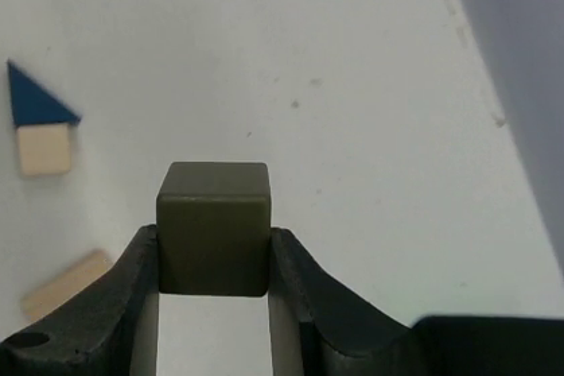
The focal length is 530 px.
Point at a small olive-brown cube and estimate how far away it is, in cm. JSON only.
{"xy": [212, 204], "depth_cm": 12.5}
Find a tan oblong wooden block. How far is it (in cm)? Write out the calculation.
Pixel: (35, 298)
Opposite edges: (25, 312), (108, 257)
Size in the image = √((108 - 25)² + (312 - 257)²) = 100 px
Physical size ≈ 5.8 cm
Distance from the camera = focal length · physical size / size in the image = 530 · 5.8 / 100 = 30.7 cm
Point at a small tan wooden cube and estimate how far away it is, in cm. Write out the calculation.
Pixel: (42, 143)
Opposite edges: (19, 151), (70, 147)
Size in the image = √((70 - 19)² + (151 - 147)²) = 51 px
Physical size ≈ 3.0 cm
Distance from the camera = focal length · physical size / size in the image = 530 · 3.0 / 51 = 31.2 cm
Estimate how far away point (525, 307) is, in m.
0.445
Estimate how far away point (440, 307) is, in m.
0.415
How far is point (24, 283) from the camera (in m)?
0.321
